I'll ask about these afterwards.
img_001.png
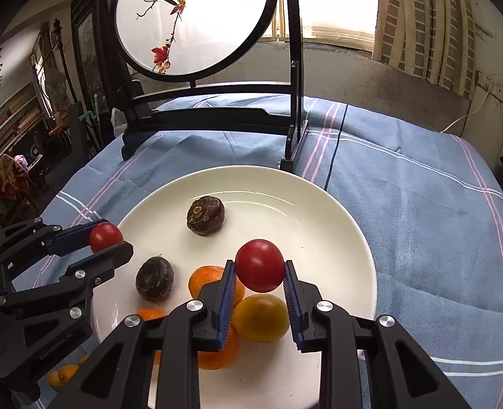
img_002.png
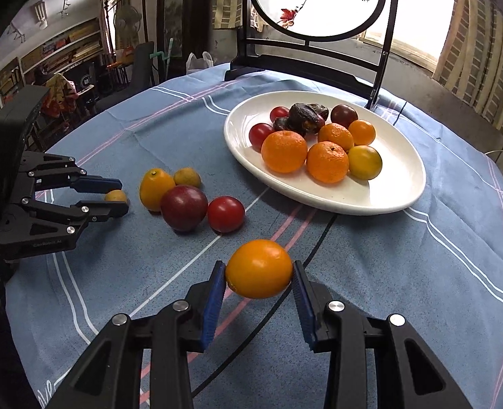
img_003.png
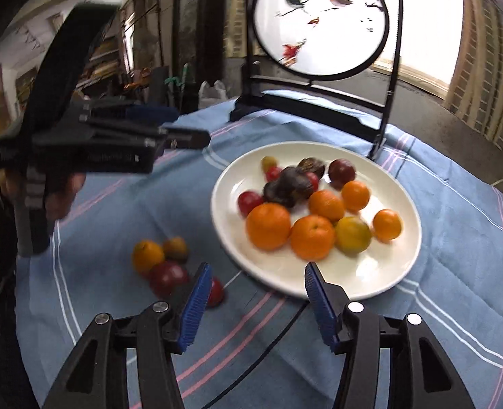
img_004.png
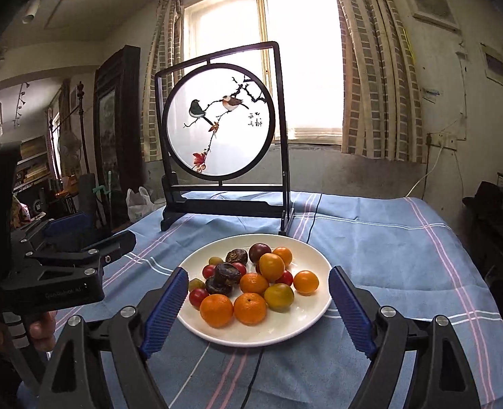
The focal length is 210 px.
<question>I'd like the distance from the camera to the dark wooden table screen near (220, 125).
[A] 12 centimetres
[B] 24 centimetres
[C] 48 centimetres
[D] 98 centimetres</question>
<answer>C</answer>
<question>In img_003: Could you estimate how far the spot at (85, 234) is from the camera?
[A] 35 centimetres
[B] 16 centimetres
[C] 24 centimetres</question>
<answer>C</answer>
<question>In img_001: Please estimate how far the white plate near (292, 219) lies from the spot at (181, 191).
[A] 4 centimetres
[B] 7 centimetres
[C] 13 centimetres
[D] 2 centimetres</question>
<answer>C</answer>
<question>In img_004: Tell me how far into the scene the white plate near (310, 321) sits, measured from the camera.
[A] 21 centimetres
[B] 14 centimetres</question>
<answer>A</answer>
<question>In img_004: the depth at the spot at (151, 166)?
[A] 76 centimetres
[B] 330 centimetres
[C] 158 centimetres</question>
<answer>C</answer>
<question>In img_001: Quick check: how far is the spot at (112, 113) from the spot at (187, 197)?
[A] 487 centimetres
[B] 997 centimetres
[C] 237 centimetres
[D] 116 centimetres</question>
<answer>D</answer>
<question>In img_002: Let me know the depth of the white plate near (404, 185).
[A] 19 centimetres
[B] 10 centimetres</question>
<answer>A</answer>
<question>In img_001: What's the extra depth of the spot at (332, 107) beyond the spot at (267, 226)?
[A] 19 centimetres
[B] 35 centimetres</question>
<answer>A</answer>
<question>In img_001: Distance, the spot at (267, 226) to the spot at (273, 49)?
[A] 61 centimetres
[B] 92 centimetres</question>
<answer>B</answer>
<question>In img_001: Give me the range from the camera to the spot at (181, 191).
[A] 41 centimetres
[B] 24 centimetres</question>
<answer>B</answer>
